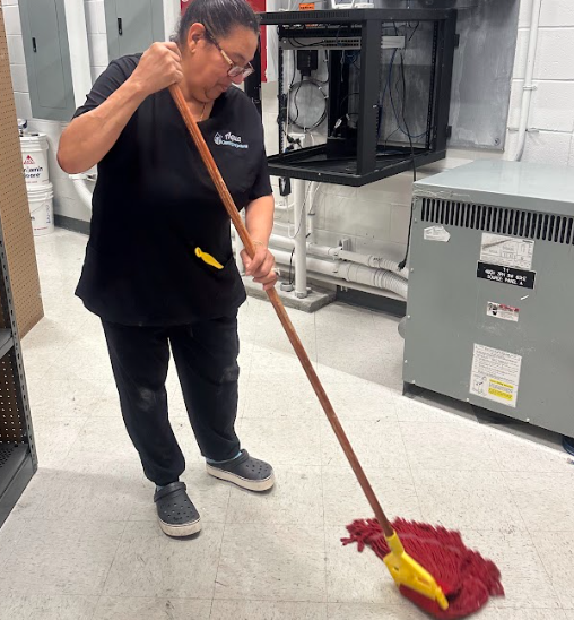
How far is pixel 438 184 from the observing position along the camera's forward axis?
226cm

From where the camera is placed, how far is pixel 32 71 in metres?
4.29

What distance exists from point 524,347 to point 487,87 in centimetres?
118

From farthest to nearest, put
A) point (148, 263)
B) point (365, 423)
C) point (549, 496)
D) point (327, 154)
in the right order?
point (327, 154)
point (365, 423)
point (549, 496)
point (148, 263)

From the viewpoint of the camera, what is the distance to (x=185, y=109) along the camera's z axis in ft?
4.53

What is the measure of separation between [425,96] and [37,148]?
9.43ft

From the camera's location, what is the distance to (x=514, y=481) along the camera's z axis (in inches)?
82.9

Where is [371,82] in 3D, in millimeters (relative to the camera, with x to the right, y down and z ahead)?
(301, -817, 2406)

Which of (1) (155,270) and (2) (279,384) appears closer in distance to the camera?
(1) (155,270)

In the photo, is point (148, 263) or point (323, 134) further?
point (323, 134)

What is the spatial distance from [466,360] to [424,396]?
0.29m

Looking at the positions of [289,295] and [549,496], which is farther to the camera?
[289,295]

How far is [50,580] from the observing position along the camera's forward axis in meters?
1.71

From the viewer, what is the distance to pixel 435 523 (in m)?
1.91

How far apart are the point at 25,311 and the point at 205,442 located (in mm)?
1533

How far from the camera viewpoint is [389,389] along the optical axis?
104 inches

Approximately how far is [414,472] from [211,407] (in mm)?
696

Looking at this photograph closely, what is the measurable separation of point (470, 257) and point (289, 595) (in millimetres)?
1215

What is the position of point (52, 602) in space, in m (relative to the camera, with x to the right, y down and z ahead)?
(-0.58, 0.72, 1.64)

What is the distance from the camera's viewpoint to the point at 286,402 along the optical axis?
256 cm

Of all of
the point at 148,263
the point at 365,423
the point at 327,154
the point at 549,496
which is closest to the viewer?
the point at 148,263

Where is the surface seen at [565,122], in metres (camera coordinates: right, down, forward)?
(1.08, -0.73, 2.63)

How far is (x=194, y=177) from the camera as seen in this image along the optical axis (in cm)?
150
